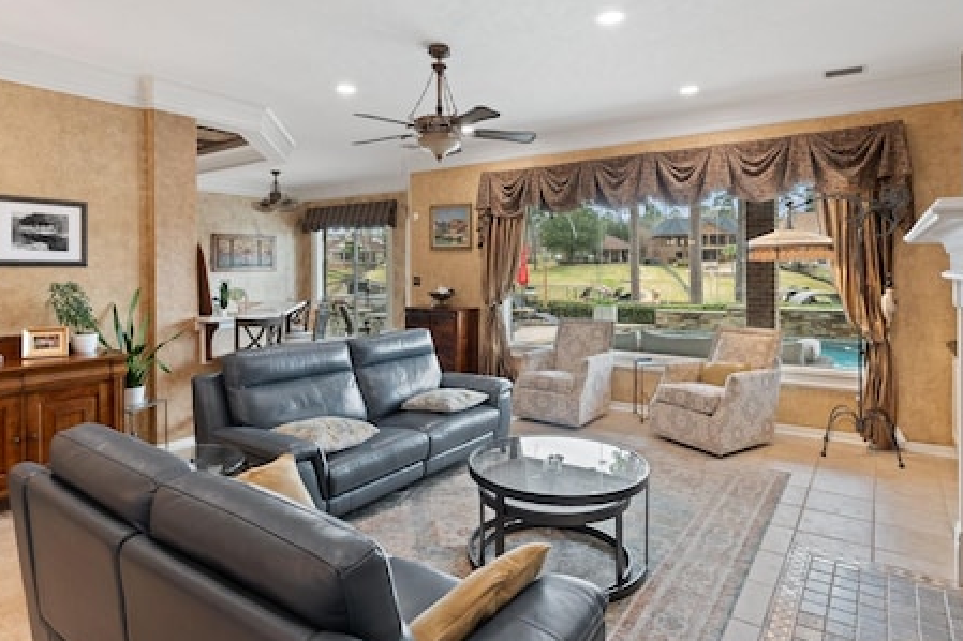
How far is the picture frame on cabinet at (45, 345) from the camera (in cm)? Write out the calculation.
Opposite edges: (21, 345), (69, 341)
True size: about 31.5 cm
Size in pixels = sqrt((69 - 21)^2 + (345 - 341)^2) = 48 px
Focal length: about 570 px
Distance = focal length * true size / size in pixels = 570 * 31.5 / 48 = 374.1 cm
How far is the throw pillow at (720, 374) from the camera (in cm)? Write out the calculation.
Opposite edges: (703, 365), (747, 368)
True size: about 35.4 cm
Size in pixels = sqrt((747 - 703)^2 + (368 - 365)^2) = 44 px
Distance = focal length * true size / size in pixels = 570 * 35.4 / 44 = 458.6 cm
